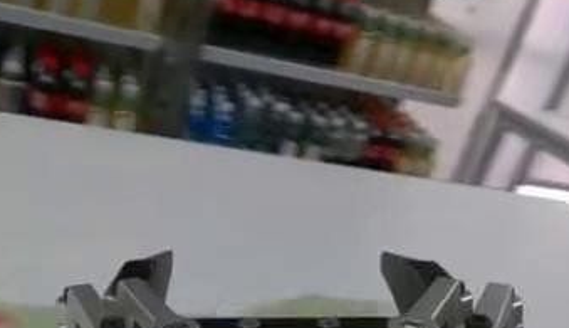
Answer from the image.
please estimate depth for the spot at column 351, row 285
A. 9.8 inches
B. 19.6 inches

B.

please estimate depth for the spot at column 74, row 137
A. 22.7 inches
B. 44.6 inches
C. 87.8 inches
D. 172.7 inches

A.

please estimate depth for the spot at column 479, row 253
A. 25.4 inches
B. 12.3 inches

A.

